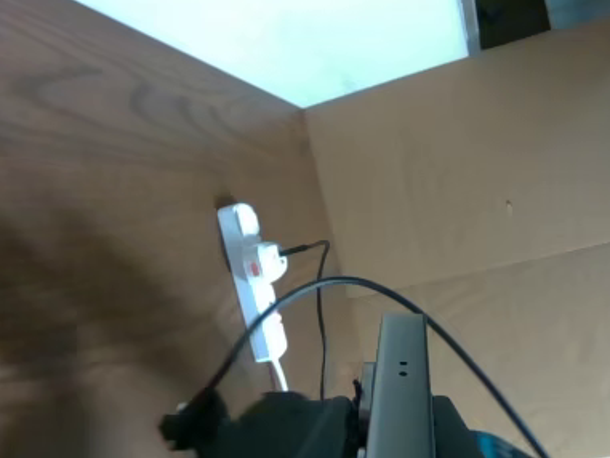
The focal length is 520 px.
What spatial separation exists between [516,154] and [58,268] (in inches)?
30.86

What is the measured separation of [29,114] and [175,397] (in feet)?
0.94

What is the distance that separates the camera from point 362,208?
41.62 inches

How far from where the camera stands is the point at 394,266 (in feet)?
3.38

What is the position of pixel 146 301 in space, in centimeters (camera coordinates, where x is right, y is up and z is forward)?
(-15.1, -7.1, 53.4)

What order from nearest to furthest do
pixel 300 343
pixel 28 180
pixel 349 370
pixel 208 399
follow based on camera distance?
pixel 208 399, pixel 28 180, pixel 300 343, pixel 349 370

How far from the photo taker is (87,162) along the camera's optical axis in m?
0.51

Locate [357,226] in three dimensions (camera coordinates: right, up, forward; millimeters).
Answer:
(111, 5, 1062)

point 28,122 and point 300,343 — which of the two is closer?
point 28,122

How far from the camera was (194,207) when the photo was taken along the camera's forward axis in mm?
655

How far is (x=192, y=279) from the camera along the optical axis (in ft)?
2.01

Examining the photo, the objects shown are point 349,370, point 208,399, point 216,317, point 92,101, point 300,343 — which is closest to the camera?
point 208,399

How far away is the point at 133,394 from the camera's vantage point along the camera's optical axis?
0.49m

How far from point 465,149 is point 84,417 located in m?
0.78

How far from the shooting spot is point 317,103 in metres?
1.10

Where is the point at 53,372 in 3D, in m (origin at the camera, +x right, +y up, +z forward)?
(-0.186, -0.108, 0.420)

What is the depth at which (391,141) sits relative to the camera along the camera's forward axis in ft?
3.39

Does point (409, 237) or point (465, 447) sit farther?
point (409, 237)

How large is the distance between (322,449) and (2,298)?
391 mm

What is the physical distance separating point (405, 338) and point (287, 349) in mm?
704

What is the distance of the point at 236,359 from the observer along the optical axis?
64.2cm

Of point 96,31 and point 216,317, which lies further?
point 216,317

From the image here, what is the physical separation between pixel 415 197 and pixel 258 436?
81.0 cm
